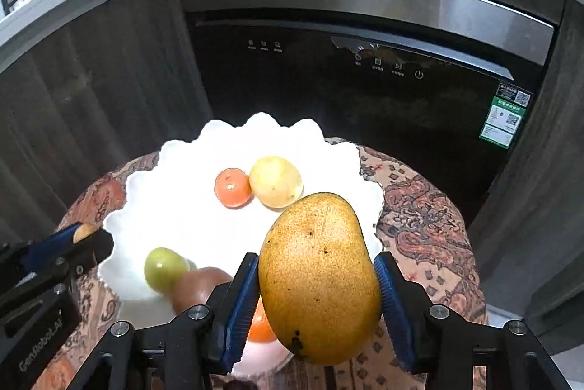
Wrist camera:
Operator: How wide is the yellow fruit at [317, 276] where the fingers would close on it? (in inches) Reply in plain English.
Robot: roughly 1.8 inches
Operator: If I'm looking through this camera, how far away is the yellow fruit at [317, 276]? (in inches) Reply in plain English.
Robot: Close to 3.8 inches.
